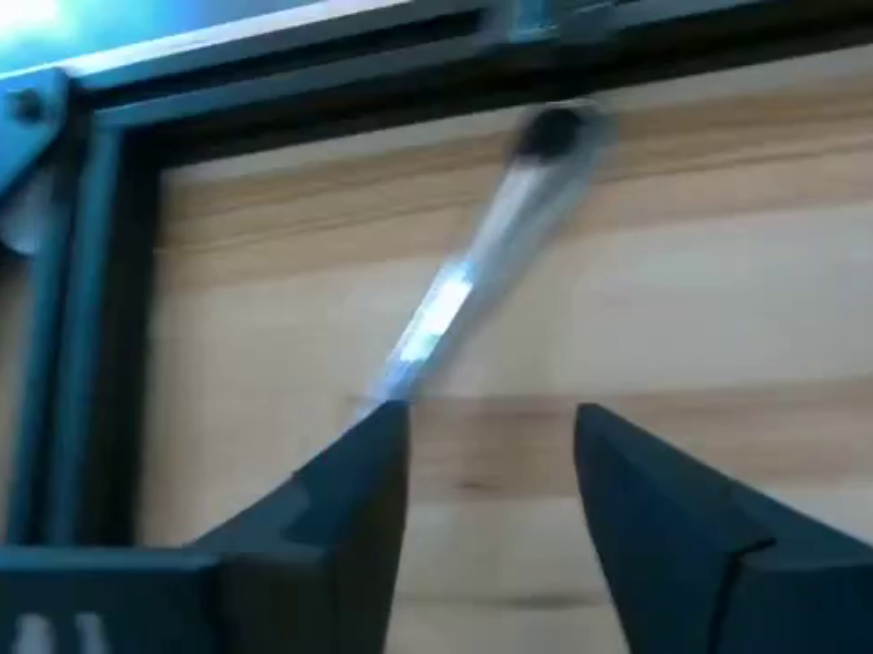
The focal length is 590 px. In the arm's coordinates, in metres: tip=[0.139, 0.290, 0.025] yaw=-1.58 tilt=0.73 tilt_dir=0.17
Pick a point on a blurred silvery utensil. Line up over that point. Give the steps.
Blurred silvery utensil: at (462, 289)
Where the gripper would land: (512, 460)
Offset right in the image ~ -0.010 m
Offset up in the image ~ 0.043 m
Image right, in the arm's axes = (cos(yaw), sin(yaw)) = (cos(-1.58), sin(-1.58)) = (-0.009, -1.000)
Image up, in the arm's axes = (-sin(yaw), cos(yaw)) = (1.000, -0.009)
Move = offset right * image right + offset up * image up = -0.010 * (-0.009, -1.000) + 0.043 * (1.000, -0.009) = (0.043, 0.010) m
Target = tip + move = (0.139, 0.290) + (0.043, 0.010) = (0.182, 0.300) m
Distance to move = sqrt(0.043**2 + 0.010**2) = 0.044 m
Already lined up (within 0.02 m)? 0.044 >= 0.02, so no
